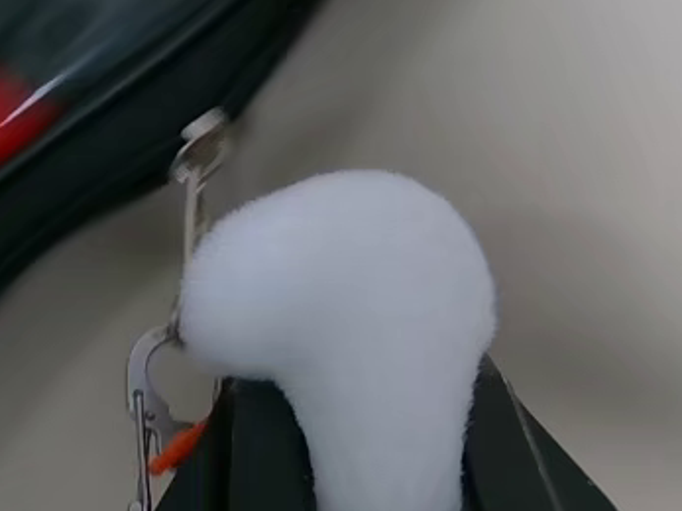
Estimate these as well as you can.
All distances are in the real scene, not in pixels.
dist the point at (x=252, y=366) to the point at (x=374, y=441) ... 15 millimetres.
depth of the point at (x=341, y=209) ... 73 millimetres.
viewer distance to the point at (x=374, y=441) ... 64 millimetres.
